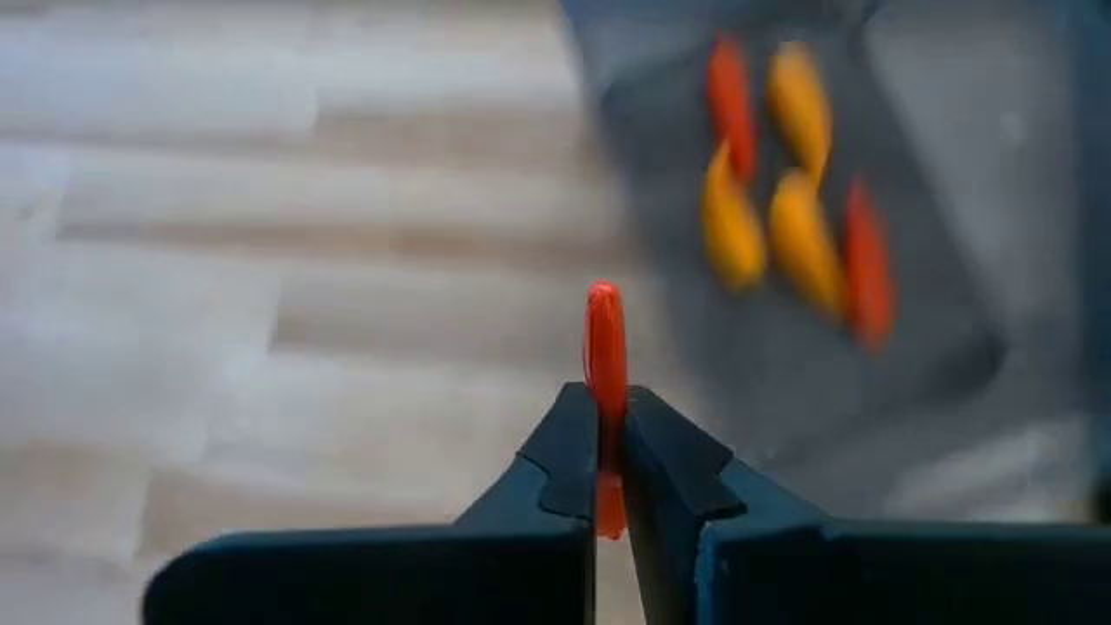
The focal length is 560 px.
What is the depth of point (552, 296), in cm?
23.6
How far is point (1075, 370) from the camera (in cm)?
21.3
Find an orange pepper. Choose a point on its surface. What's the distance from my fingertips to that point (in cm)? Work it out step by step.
Where the fingertips would meet: at (622, 408), depth ≈ 10.9 cm
Orange pepper: at (865, 245), depth ≈ 21.9 cm
Forward = object depth - fingertip depth = 21.9 - 10.9 = 11.0 cm
Right of the fingertips ≈ 10.6 cm
Down from the fingertips ≈ -4.5 cm
Total distance = √(forward² + right² + down²) = √(11.0² + 10.6² + (-4.5)²) = 15.9 cm
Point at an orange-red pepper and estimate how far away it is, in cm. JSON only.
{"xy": [726, 77], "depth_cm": 23.5}
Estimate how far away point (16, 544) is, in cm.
23.9
